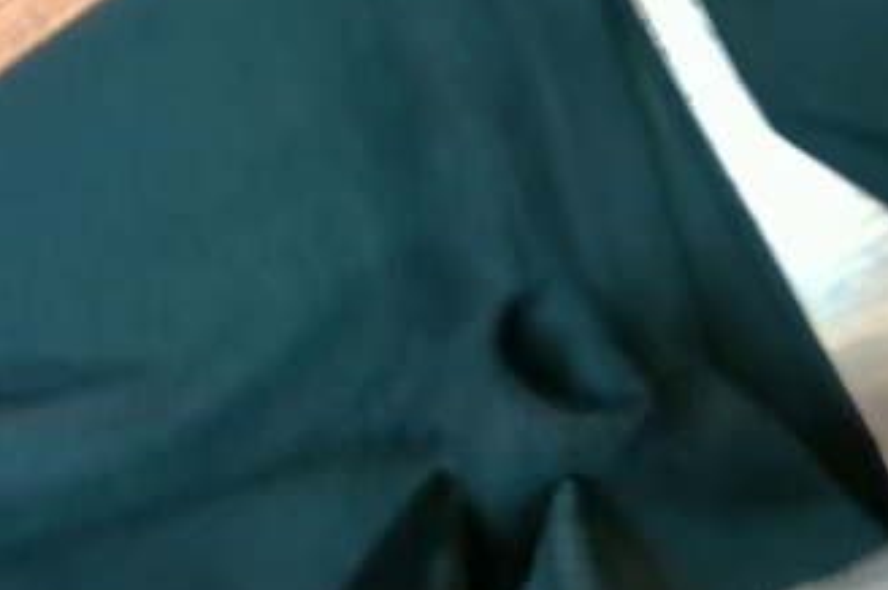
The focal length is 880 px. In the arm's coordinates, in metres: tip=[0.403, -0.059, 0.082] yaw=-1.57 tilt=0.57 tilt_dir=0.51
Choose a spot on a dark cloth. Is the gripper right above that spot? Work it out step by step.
Dark cloth: pixel (282, 374)
Going straight down, the gripper lands at: (639, 397)
Offset right in the picture ≈ -0.086 m
Offset up in the picture ≈ 0.000 m
Picture right, in the arm's axes = (cos(yaw), sin(yaw)) = (cos(-1.57), sin(-1.57)) = (0.001, -1.000)
Picture up, in the arm's axes = (-sin(yaw), cos(yaw)) = (1.000, 0.001)
Move = offset right · picture right + offset up · picture up = -0.086 · (0.001, -1.000) + 0.000 · (1.000, 0.001) = (0.000, 0.086) m
New position = tip + move = (0.403, -0.059) + (0.000, 0.086) = (0.403, 0.027) m
Distance to move = √(0.000² + 0.086²) = 0.086 m
Lined up (within 0.02 m)? 0.086 ≥ 0.02, so no
